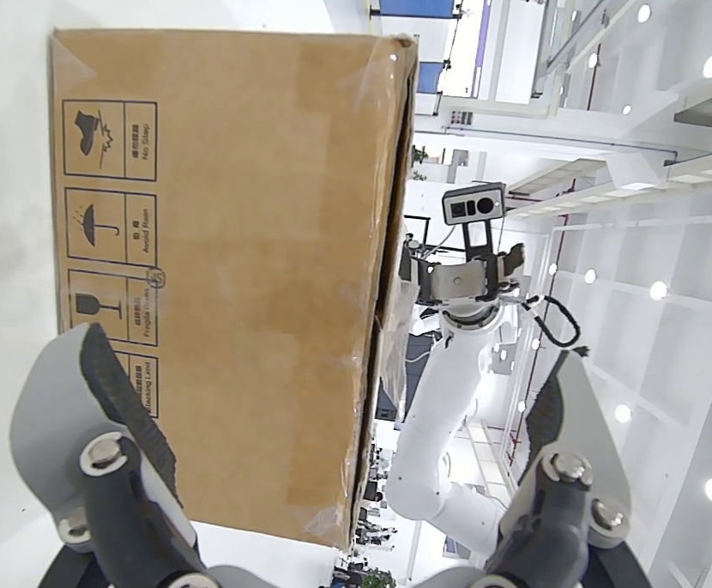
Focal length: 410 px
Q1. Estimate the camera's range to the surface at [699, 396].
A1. 403.5 centimeters

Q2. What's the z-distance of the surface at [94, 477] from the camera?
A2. 6.8 centimeters

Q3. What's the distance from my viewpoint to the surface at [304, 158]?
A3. 17.6 centimeters

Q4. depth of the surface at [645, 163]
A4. 496.9 centimeters

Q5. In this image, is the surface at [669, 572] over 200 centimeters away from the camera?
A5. yep

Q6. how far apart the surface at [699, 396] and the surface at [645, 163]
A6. 272.8 centimeters

